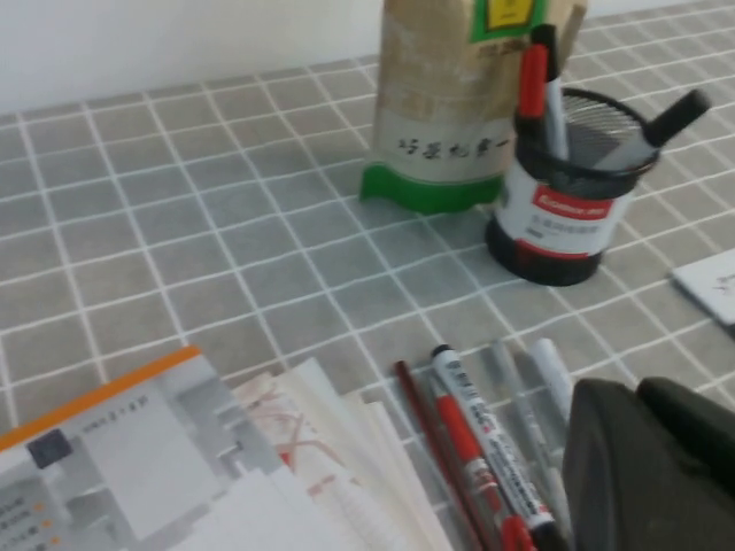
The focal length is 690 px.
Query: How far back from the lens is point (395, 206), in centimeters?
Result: 52.8
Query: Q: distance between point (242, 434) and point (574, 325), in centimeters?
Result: 24.2
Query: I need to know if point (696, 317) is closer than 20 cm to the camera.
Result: No
